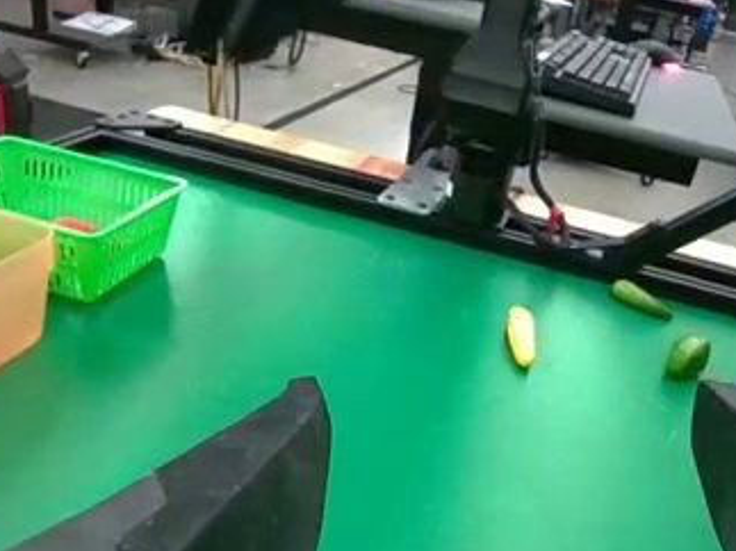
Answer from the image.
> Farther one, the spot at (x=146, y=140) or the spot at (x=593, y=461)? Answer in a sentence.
Ranking the spot at (x=146, y=140) and the spot at (x=593, y=461) by depth, the farther comes out as the spot at (x=146, y=140).
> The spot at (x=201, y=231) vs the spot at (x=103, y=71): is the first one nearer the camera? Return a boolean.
True
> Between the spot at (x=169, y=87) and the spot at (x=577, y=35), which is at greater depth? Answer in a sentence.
Of the spot at (x=169, y=87) and the spot at (x=577, y=35), the more distant from the viewpoint is the spot at (x=169, y=87).
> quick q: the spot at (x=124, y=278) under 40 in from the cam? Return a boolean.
True
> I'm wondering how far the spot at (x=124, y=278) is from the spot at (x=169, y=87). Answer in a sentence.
The distance of the spot at (x=169, y=87) from the spot at (x=124, y=278) is about 133.2 in.
